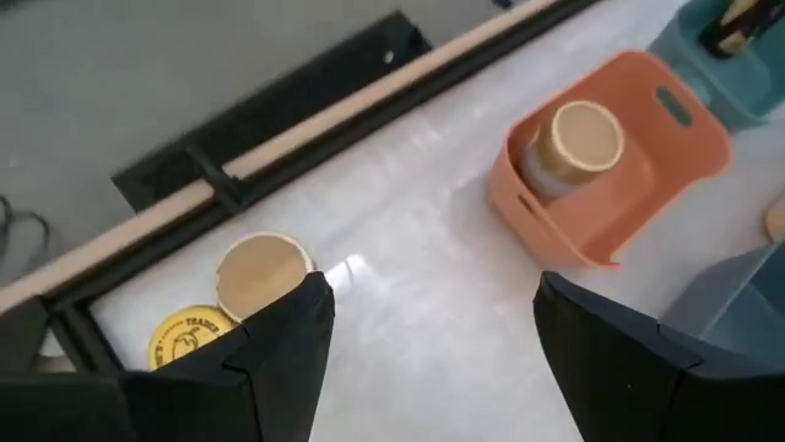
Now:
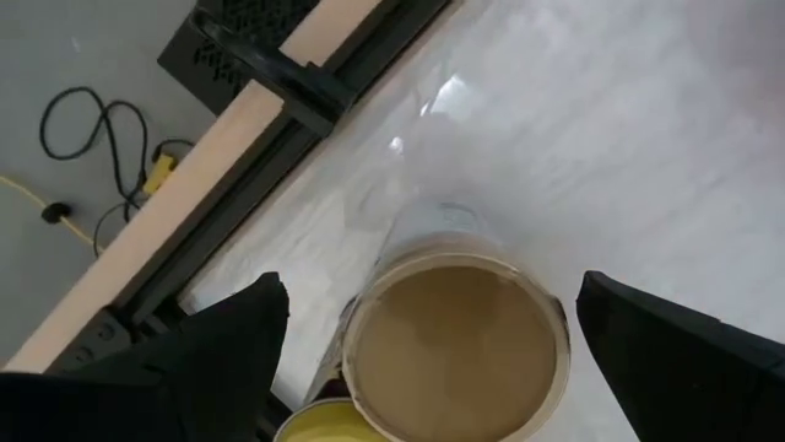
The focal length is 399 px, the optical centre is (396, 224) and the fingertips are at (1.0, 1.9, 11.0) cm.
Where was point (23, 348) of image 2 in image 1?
out of view
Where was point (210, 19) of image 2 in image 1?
[191, 143]
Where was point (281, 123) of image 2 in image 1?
[211, 201]
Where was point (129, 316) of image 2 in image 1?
[50, 305]
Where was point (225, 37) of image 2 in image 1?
[196, 153]
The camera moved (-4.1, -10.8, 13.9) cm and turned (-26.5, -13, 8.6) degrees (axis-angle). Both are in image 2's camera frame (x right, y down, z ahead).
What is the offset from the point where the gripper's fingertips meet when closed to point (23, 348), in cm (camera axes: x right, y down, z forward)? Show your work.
In image 1: out of view, so can't triangulate
Depth by eye ~ 22.6 cm
Right of the camera ~ -21.4 cm
Down from the camera ~ 7.1 cm
Offset = (right, down, depth) - fingertips = (-21.4, 7.1, 22.6) - (1.0, 1.9, 11.0) = (-22.4, 5.2, 11.6) cm
If I closed now, would that point be between the fingertips? no
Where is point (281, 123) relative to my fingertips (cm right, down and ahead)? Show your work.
In image 1: (211, 201)
Lens distortion: small
Corrected for the turn = (211, 201) rotated by (26.5, 13, -8.6) degrees = (282, 31)
Shift in y = 31 - 123 = -92 px
Pixels from centre = 31 - 224 = -193 px
Depth = (focal length * move down - pixels from centre * move ahead) / shift = (399 * (-10.8) - (-193) * 13.9) / (-92) = (-4309.2 - (-2682.7)) / (-92) = -1626.5 / (-92) = 17.7 cm
Right of the camera = (x - centre x) * depth / focal length = (281 - 396) * 17.7 / 399 = -5.1 cm
Down from the camera = (y - centre y) * depth / focal length = (123 - 224) * 17.7 / 399 = -4.5 cm
Offset = (right, down, depth) - fingertips = (-5.1, -4.5, 17.7) - (1.0, 1.9, 11.0) = (-6.1, -6.4, 6.7) cm
If I closed now, would that point be between the fingertips? no
